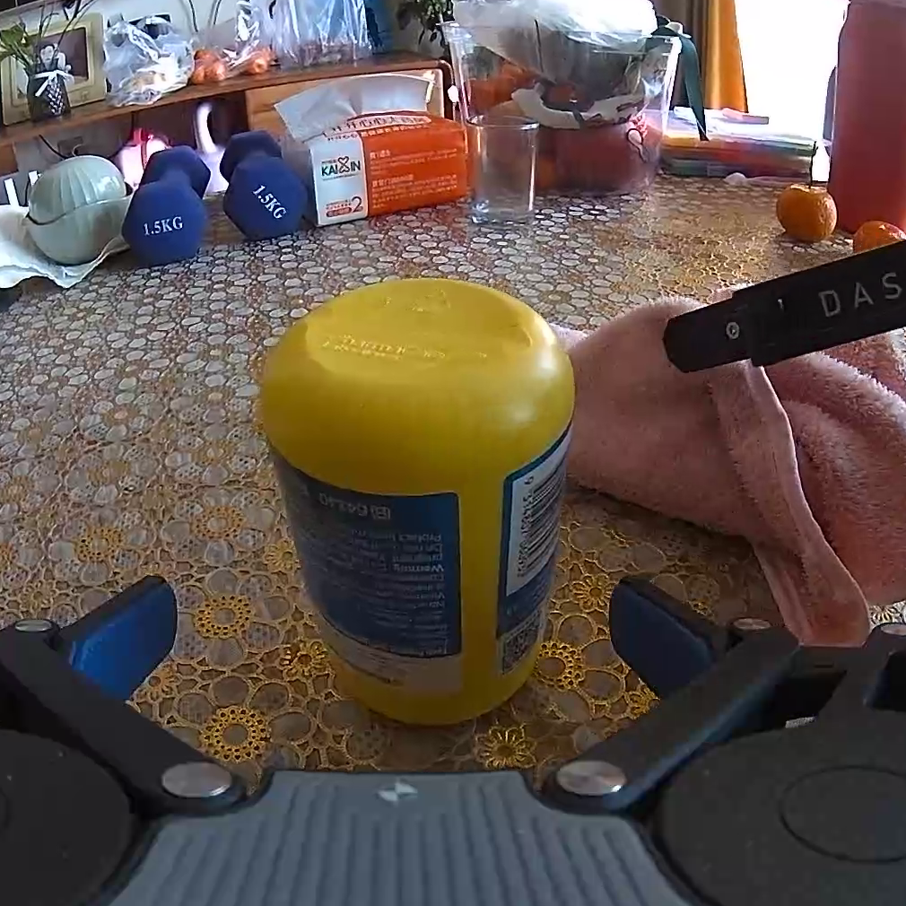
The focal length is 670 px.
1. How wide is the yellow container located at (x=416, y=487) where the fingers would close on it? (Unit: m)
0.056 m
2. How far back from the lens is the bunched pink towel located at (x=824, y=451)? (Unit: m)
0.182 m
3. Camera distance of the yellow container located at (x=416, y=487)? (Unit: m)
0.114 m
